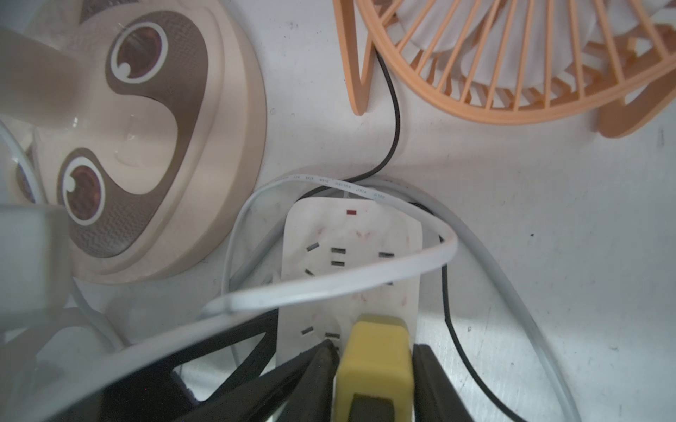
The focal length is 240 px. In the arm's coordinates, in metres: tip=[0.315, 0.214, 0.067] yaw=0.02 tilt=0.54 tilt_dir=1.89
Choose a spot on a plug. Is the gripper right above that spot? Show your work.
Plug: pixel (373, 365)
Going straight down, the gripper lands at: (355, 352)
Gap right in the picture ≈ 0.008 m
Gap up in the picture ≈ 0.005 m, ignoring height (the point only appears below the landing spot because of the viewpoint)
Picture right, in the arm's axes = (cos(yaw), sin(yaw)) = (cos(0.02), sin(0.02)) = (1.000, 0.020)
Picture up, in the arm's axes = (-sin(yaw), cos(yaw)) = (-0.020, 1.000)
Move = gap right × picture right + gap up × picture up = 0.008 × (1.000, 0.020) + 0.005 × (-0.020, 1.000) = (0.008, 0.005) m
New position = tip + move = (0.315, 0.214) + (0.008, 0.005) = (0.323, 0.219) m
Length of the move = √(0.008² + 0.005²) = 0.009 m
Lined up (within 0.02 m)? 0.009 < 0.02, so yes
